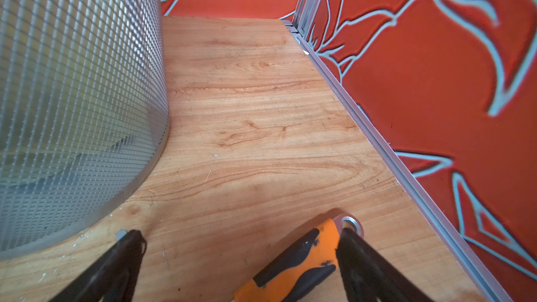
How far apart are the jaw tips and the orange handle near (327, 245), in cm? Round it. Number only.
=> 10
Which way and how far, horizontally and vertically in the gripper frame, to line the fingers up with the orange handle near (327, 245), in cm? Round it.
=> right by 7, down by 6
